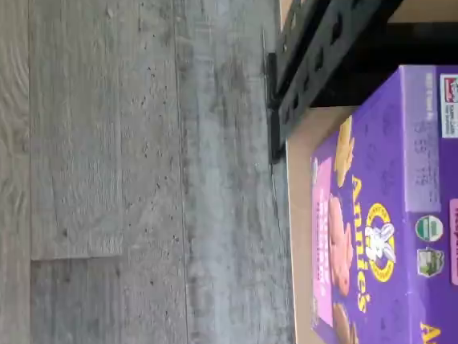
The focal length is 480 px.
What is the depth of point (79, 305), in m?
0.446
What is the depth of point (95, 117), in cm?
46.6
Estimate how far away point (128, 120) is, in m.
0.465
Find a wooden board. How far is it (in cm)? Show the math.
Position in the image: (239, 301)
Edge pixels: (183, 190), (273, 186)
Apparent size = sqrt((273 - 183)^2 + (190 - 186)^2) = 90 px
Physical size: about 8.5 cm
Depth = focal length * physical size / apparent size = 480 * 8.5 / 90 = 45.3 cm
